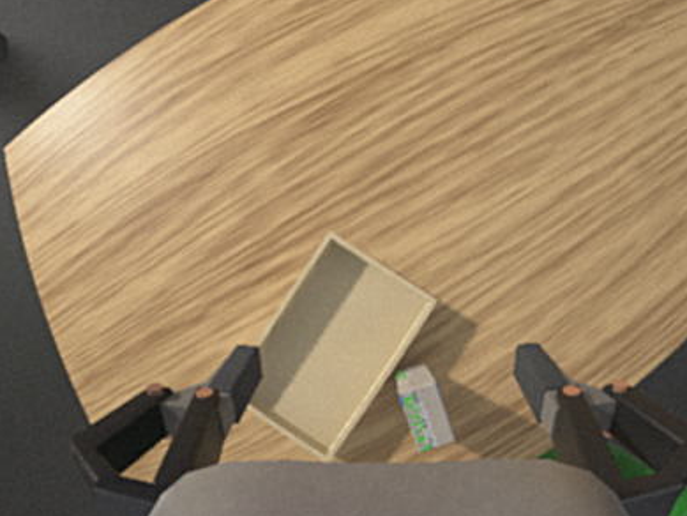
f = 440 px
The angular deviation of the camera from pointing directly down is 8°.
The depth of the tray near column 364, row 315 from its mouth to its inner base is 1.9 cm.
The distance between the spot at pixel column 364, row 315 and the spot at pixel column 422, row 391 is 9.6 cm.
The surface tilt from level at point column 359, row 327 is 0°.
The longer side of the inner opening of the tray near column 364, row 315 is 13.2 cm.
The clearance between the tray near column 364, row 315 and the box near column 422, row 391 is 0.5 cm.
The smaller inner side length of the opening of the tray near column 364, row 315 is 8.2 cm.
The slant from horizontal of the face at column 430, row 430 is 0°.
